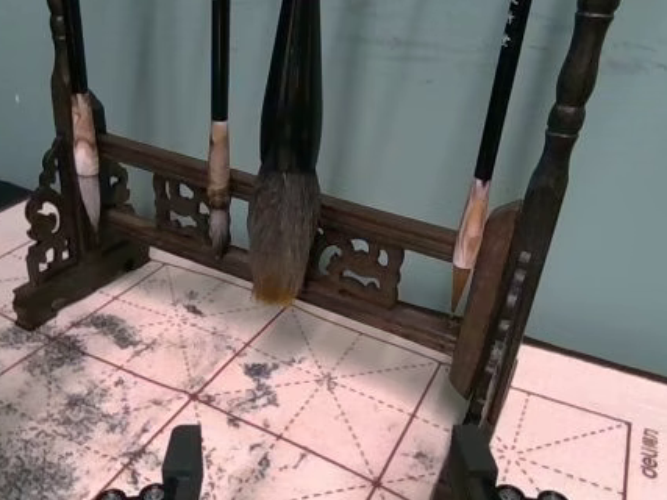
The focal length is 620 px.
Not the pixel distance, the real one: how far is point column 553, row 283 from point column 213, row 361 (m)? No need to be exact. 0.20m
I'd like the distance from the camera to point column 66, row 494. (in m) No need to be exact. 0.25m
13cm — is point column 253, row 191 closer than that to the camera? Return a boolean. False
